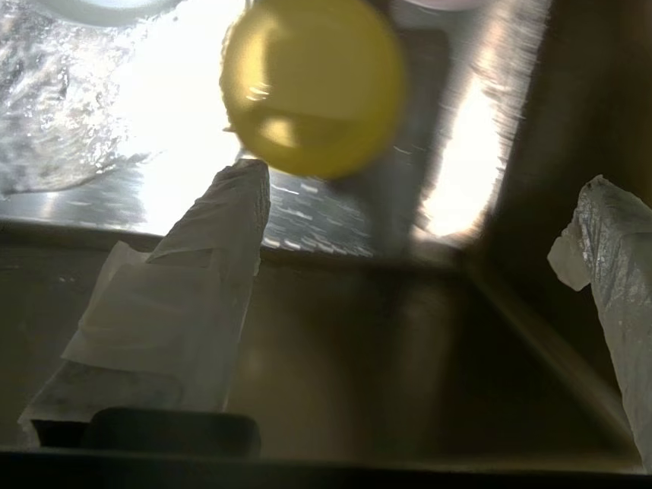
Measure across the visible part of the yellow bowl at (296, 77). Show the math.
Actual size ≈ 12.4 cm
Edge pixels: (224, 68), (405, 91)
Size in the image = sqrt((405 - 224)^2 + (91 - 68)^2) = 182 px
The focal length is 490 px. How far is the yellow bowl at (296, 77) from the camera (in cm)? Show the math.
Depth = focal length * actual size / size in the image = 490 * 12.4 / 182 = 33.4 cm
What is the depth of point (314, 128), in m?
0.342
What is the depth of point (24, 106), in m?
0.311
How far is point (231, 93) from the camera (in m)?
0.326
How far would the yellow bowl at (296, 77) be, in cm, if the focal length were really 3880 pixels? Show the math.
Depth = focal length * actual size / size in the image = 3880 * 12.4 / 182 = 264.4 cm
